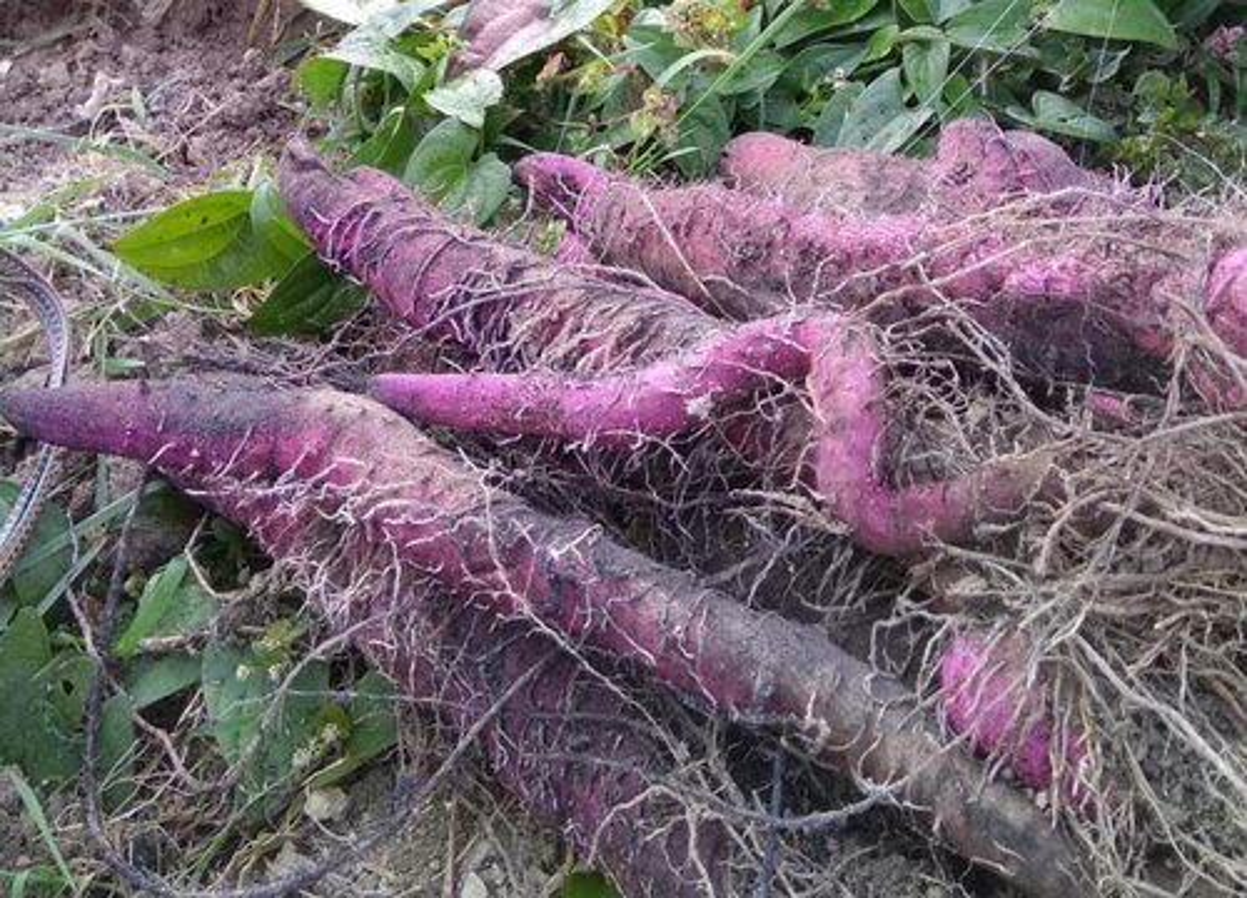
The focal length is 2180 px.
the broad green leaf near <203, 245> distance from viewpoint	93.3 cm
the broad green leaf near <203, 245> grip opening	3.9 cm
